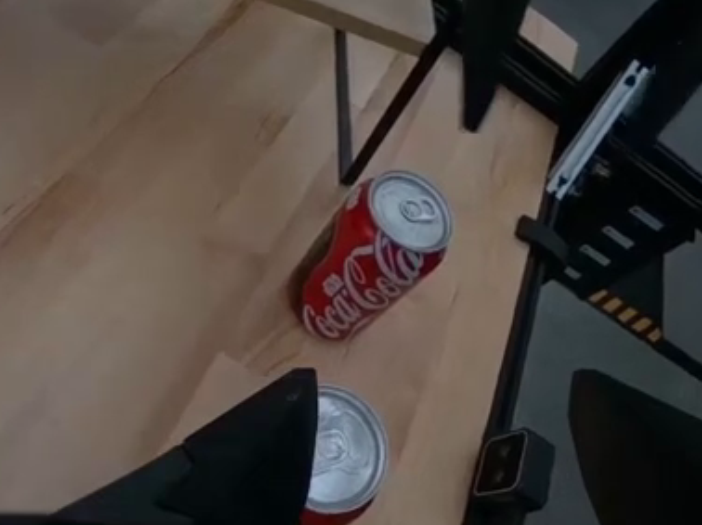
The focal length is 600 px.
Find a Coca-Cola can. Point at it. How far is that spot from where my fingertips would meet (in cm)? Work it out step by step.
Where the fingertips would meet: pixel (447, 400), depth ≈ 11.0 cm
Coca-Cola can: pixel (381, 243), depth ≈ 32.3 cm
Ahead = object depth - fingertip depth = 32.3 - 11.0 = 21.3 cm
Right of the fingertips ≈ -1.6 cm
Down from the fingertips ≈ -4.6 cm
Total distance = √(ahead² + right² + down²) = √(21.3² + (-1.6)² + (-4.6)²) = 21.8 cm
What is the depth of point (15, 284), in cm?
33.9
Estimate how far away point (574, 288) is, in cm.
84.2
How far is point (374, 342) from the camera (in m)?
0.436
